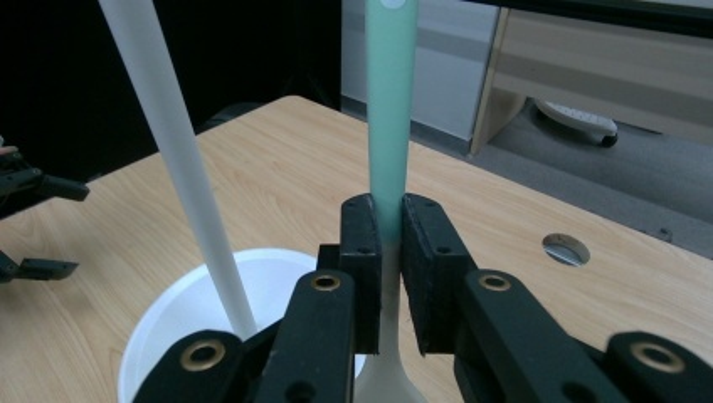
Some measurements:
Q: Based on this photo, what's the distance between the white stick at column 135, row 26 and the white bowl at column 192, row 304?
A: Approx. 27.5 cm.
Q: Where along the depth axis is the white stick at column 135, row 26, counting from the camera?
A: Approx. 14.3 cm.
